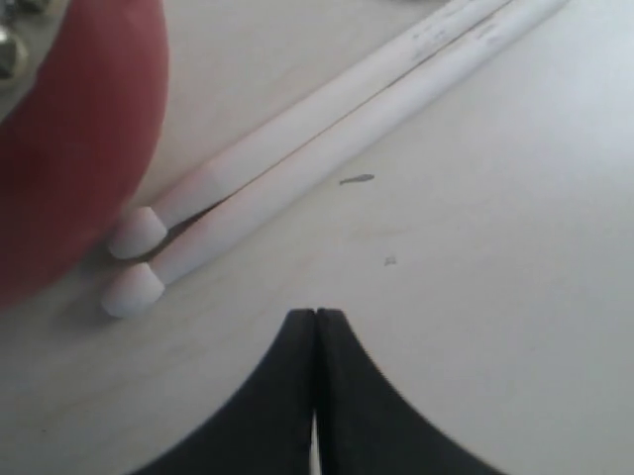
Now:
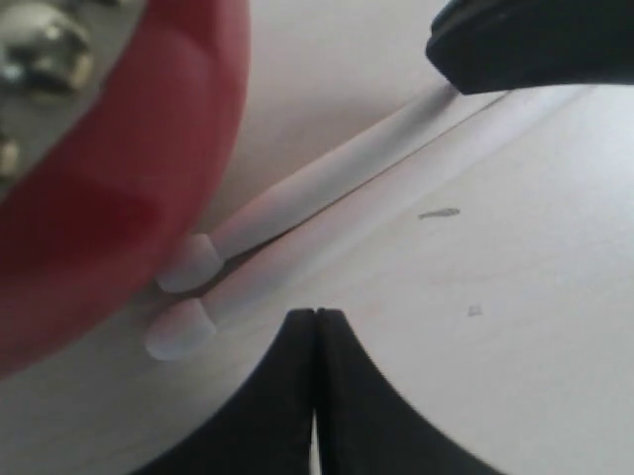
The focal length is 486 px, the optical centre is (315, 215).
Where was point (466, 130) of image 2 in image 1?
[378, 104]
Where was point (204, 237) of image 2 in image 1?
[148, 209]
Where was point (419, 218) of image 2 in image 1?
[339, 184]
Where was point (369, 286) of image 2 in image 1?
[299, 244]
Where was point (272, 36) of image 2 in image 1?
[200, 27]
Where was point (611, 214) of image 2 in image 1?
[505, 171]
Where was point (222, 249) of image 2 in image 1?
[165, 219]
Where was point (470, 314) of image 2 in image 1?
[385, 264]
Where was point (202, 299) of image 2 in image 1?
[150, 263]
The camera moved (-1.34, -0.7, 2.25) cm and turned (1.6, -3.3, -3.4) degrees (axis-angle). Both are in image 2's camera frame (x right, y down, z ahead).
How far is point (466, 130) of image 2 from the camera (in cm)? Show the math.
Same point in image 1: (378, 104)
Lens distortion: small
Without the rotation = (378, 104) rotated by (-1.6, 3.3, 3.4) degrees = (412, 122)
Parallax in x = 412 - 466 = -54 px
Pixels from centre = 412 - 315 = 97 px
Depth = (focal length × move right - pixels from centre × move ahead) / parallax = (486 × (-1.34) - 97 × 2.25) / (-54) = (-651.24 - 218.25) / (-54) = -869.49 / (-54) = 16.1 cm
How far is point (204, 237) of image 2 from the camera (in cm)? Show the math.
Same point in image 1: (148, 209)
Lens distortion: small
Without the rotation = (148, 209) rotated by (-1.6, 3.3, 3.4) degrees = (179, 214)
Parallax in x = 179 - 204 = -25 px
Pixels from centre = 179 - 315 = -136 px
Depth = (focal length × move right - pixels from centre × move ahead) / parallax = (486 × (-1.34) - (-136) × 2.25) / (-25) = (-651.24 - (-306)) / (-25) = -345.24 / (-25) = 13.8 cm
